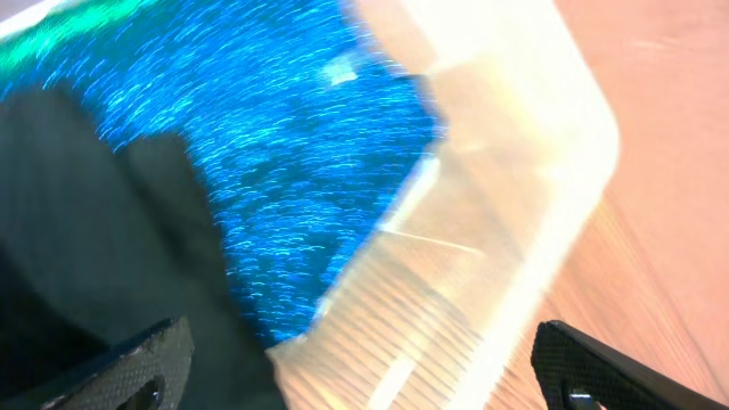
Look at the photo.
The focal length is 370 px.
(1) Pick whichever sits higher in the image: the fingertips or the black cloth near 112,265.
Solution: In the image, the black cloth near 112,265 appears higher than the fingertips.
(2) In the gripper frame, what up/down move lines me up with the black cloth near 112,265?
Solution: You'd move 3.8 cm down.
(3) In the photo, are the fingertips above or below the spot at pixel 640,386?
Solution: The fingertips appear above the spot at pixel 640,386 in the photo.
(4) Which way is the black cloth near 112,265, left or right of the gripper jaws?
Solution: Left.
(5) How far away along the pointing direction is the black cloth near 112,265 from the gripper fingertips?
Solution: Something like 8.7 cm.
